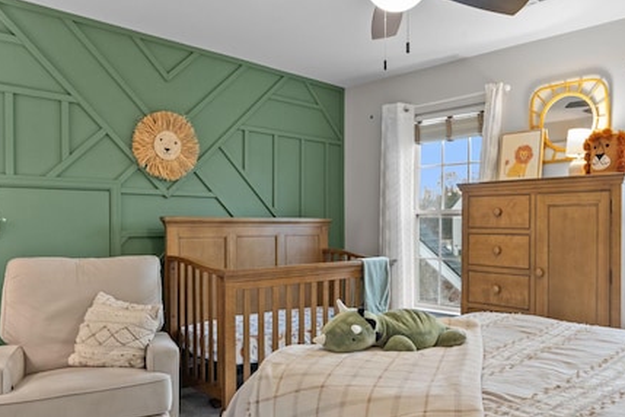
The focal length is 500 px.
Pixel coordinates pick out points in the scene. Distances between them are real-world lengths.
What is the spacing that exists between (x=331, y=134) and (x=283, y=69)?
0.78 m

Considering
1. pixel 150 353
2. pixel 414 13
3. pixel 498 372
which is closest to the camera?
pixel 498 372

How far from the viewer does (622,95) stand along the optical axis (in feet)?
10.1

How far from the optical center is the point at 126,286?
307 centimetres

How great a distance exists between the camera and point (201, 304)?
10.4ft

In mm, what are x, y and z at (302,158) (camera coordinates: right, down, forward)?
(-81, -453, 4626)

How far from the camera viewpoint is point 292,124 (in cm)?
455

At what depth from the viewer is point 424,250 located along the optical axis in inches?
171

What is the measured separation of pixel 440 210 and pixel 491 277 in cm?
118

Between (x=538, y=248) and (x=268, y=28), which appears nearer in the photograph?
(x=538, y=248)

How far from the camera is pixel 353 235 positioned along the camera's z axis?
15.8ft

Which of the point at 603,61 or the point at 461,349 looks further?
the point at 603,61

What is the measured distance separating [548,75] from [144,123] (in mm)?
2866

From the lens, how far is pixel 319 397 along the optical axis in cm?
136

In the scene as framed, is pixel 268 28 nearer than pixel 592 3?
No

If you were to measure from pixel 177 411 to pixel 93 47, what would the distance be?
2.37m

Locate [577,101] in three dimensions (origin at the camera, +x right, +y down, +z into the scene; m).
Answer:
(1.82, -0.74, 3.30)

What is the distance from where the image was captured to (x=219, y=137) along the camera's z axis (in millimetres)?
4063

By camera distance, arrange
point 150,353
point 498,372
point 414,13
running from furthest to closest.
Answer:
point 414,13, point 150,353, point 498,372

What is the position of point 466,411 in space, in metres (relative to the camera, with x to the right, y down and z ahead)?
(0.36, 0.47, 1.12)

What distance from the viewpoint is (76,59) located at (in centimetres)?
343

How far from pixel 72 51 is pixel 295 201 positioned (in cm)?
201

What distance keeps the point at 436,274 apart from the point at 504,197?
1.35m
